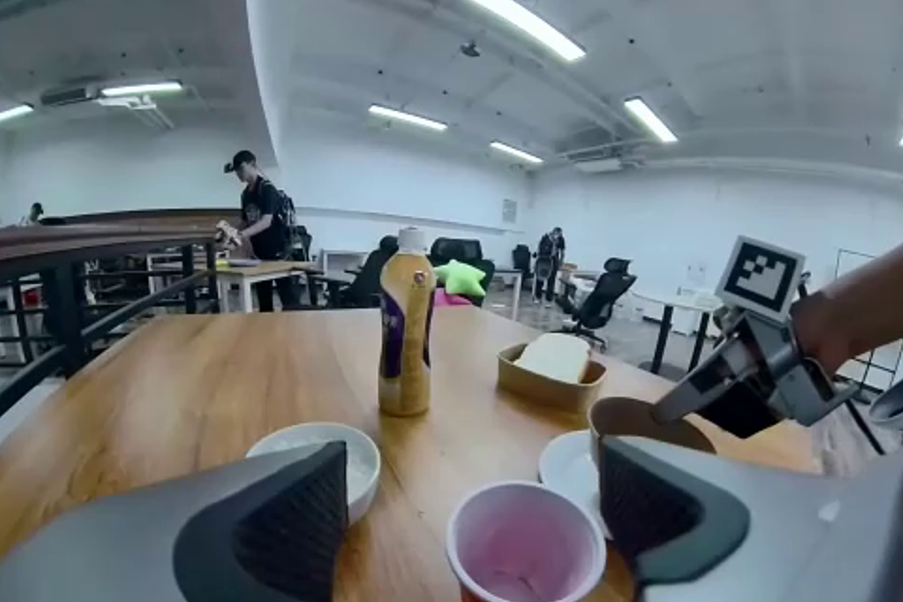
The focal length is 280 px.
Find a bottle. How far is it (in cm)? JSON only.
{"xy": [409, 335], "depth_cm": 29.9}
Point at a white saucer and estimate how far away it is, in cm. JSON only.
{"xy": [565, 473], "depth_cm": 24.1}
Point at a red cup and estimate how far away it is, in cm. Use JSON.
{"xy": [525, 557], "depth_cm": 13.4}
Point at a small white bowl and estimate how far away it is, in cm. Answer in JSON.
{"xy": [362, 469], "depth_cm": 18.9}
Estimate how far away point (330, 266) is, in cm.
482.4
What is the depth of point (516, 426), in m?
0.335
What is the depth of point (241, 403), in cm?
28.7
